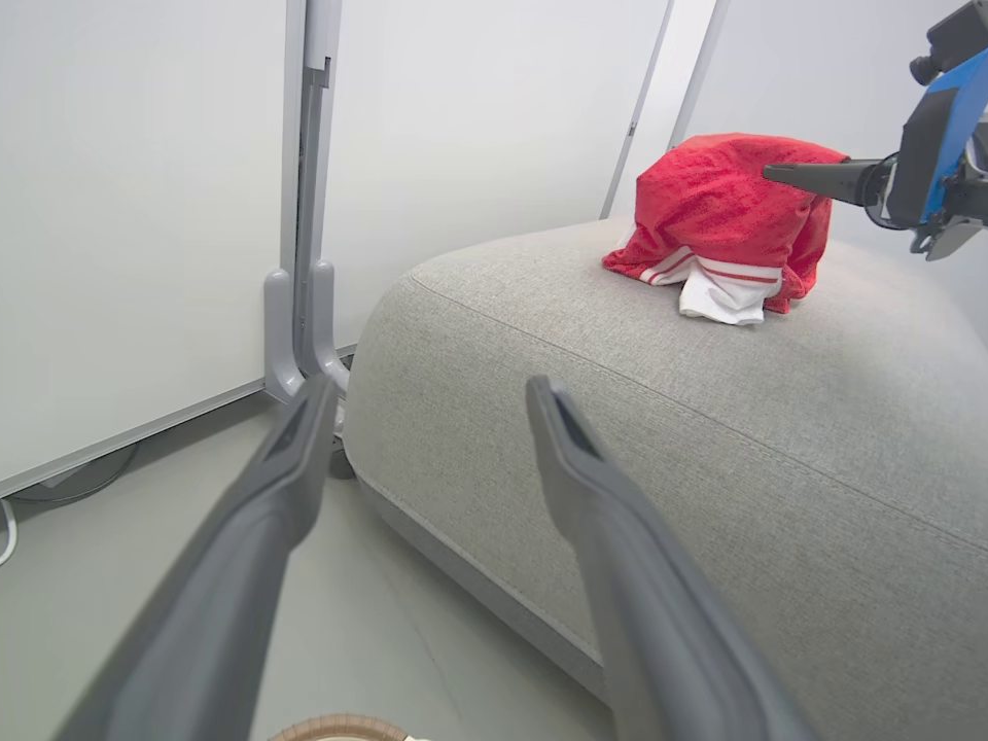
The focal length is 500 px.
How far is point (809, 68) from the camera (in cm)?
107.9
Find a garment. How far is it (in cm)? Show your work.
Position in the image: (729, 238)
Edge pixels: (636, 201), (824, 248)
Size in pixels = sqrt((824 - 636)**2 + (248 - 201)**2) = 194 px
Real size ~ 16.7 cm
Distance = focal length * real size / size in pixels = 500 * 16.7 / 194 = 43.0 cm
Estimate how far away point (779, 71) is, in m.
1.121
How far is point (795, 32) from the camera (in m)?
1.082
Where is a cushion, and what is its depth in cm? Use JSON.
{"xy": [820, 435], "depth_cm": 30.8}
